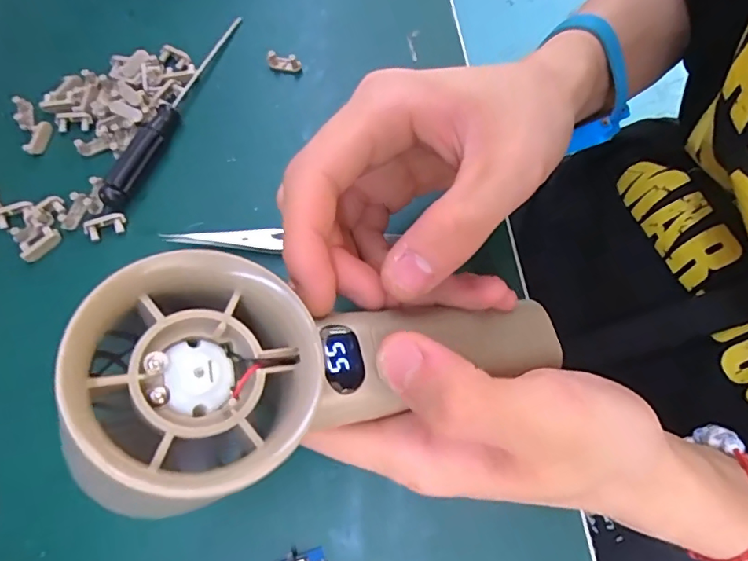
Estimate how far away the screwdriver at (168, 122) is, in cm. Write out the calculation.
Edges: (241, 20), (103, 205)
True span across the view ≈ 12.5 cm
Span in the image = √((241 - 103)² + (205 - 20)²) = 231 px
Focal length ≈ 510 px
Depth = focal length × true span / span in the image = 510 × 12.5 / 231 = 27.6 cm
